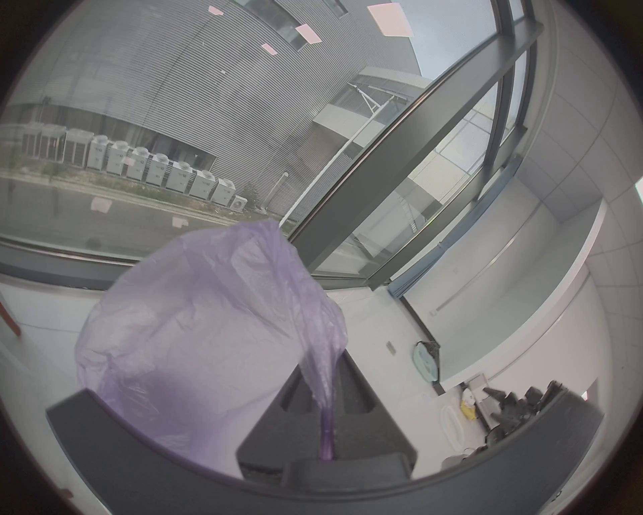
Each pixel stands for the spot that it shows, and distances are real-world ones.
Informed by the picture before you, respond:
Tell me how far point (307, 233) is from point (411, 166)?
461 mm

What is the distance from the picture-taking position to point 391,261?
187.5 cm

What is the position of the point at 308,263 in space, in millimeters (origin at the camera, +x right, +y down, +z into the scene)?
(-49, 24, 686)

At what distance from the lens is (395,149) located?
517 millimetres

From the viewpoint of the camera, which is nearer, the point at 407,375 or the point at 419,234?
the point at 407,375

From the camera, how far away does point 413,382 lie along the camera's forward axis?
114.1 cm

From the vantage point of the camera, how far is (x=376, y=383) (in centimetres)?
87.4

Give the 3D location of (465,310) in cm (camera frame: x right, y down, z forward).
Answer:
(217.4, 80.4, 210.4)

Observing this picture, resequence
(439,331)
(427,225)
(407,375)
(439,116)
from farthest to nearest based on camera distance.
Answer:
1. (439,331)
2. (427,225)
3. (407,375)
4. (439,116)

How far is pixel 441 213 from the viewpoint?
5.239 feet

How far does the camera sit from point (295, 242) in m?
0.734

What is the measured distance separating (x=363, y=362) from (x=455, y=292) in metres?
2.185

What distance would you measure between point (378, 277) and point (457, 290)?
1.444 meters

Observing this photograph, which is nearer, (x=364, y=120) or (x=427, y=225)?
(x=364, y=120)

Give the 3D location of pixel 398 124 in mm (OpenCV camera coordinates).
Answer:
(283, -483, 507)

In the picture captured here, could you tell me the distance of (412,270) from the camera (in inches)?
91.81

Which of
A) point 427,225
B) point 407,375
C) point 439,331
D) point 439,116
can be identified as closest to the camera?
point 439,116

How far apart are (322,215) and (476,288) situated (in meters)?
2.776

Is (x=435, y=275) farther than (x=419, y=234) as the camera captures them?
Yes

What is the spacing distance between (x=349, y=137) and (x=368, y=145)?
0.100 meters

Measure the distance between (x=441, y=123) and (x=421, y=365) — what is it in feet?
6.003

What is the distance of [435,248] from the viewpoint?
7.223 ft

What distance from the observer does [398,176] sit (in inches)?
20.67
